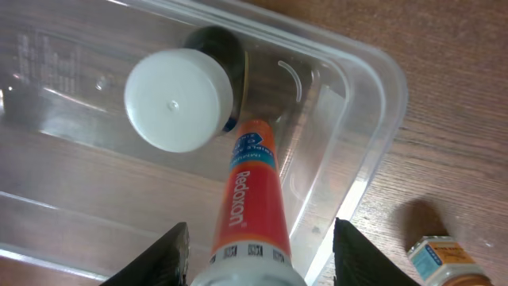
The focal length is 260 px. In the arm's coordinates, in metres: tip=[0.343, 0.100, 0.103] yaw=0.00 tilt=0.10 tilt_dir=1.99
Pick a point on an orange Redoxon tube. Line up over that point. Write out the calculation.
Orange Redoxon tube: at (252, 191)
Where the gripper would land: (258, 140)
Error right in the image ≈ 0.000 m
Error up in the image ≈ 0.014 m (as if seen from straight overhead; perspective puts the point's pixel below the landing spot)
Image right, in the arm's axes = (cos(yaw), sin(yaw)) = (cos(0.00), sin(0.00)) = (1.000, 0.000)
Image up, in the arm's axes = (-sin(yaw), cos(yaw)) = (0.000, 1.000)
Move = error right · image right + error up · image up = 0.000 · (1.000, 0.000) + 0.014 · (0.000, 1.000) = (0.000, 0.014) m
New position = tip + move = (0.343, 0.100) + (0.000, 0.014) = (0.343, 0.114) m
Distance to move = √(0.000² + 0.014²) = 0.014 m
Lined up before moving (within 0.02 m)? 0.014 < 0.02, so yes
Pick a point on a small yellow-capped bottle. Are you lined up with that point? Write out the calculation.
Small yellow-capped bottle: at (444, 258)
Where the gripper would land: (258, 140)
Error right in the image ≈ 0.146 m
Error up in the image ≈ -0.085 m
Image right, in the arm's axes = (cos(yaw), sin(yaw)) = (cos(0.00), sin(0.00)) = (1.000, 0.000)
Image up, in the arm's axes = (-sin(yaw), cos(yaw)) = (0.000, 1.000)
Move = error right · image right + error up · image up = 0.146 · (1.000, 0.000) + (-0.085) · (0.000, 1.000) = (0.146, -0.085) m
New position = tip + move = (0.343, 0.100) + (0.146, -0.085) = (0.489, 0.015) m
Distance to move = √(0.146² + (-0.085)²) = 0.169 m
Lined up (within 0.02 m)? 0.169 ≥ 0.02, so no
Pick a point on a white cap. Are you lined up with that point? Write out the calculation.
White cap: at (178, 99)
Where the gripper would land: (258, 140)
Error right in the image ≈ -0.020 m
Error up in the image ≈ 0.052 m
Image right, in the arm's axes = (cos(yaw), sin(yaw)) = (cos(0.00), sin(0.00)) = (1.000, 0.000)
Image up, in the arm's axes = (-sin(yaw), cos(yaw)) = (0.000, 1.000)
Move = error right · image right + error up · image up = -0.020 · (1.000, 0.000) + 0.052 · (0.000, 1.000) = (-0.020, 0.052) m
New position = tip + move = (0.343, 0.100) + (-0.020, 0.052) = (0.323, 0.152) m
Distance to move = √((-0.020)² + 0.052²) = 0.056 m
Lined up (within 0.02 m)? 0.056 ≥ 0.02, so no
